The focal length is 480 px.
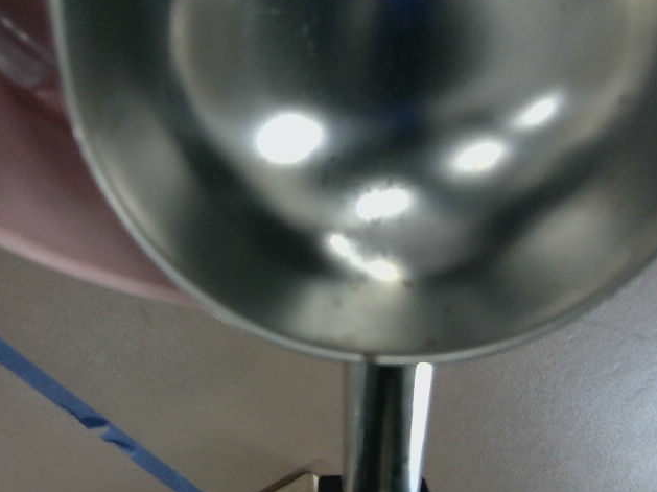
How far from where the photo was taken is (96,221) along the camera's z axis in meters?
0.10

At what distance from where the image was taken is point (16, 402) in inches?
8.35

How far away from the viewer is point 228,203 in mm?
106

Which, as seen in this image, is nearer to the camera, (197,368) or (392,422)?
(392,422)

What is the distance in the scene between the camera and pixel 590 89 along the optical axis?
0.10 metres

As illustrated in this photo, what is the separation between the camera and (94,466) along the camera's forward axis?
234 mm

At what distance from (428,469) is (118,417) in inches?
6.37

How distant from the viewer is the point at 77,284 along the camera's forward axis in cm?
19.0

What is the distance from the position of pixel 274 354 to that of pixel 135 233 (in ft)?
0.42

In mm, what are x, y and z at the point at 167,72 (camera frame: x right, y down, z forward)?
(-34, -37, 103)

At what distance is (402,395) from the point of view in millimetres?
94

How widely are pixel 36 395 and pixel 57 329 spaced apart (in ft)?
0.12

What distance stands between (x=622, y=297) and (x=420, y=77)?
17.4 cm

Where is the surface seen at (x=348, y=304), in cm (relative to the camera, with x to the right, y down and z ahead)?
(0.4, 1.2, 10.0)

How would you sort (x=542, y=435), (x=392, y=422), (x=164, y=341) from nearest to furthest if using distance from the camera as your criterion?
(x=392, y=422)
(x=164, y=341)
(x=542, y=435)

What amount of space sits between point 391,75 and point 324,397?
0.17 m

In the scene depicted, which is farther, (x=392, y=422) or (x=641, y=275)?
(x=641, y=275)

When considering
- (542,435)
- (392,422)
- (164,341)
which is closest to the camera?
(392,422)

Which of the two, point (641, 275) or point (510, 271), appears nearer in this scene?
point (510, 271)

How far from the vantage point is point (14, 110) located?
102 millimetres

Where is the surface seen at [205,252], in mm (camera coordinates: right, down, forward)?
(-26, 1, 102)

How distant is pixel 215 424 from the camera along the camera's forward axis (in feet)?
0.76

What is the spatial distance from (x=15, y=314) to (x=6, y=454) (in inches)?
3.19
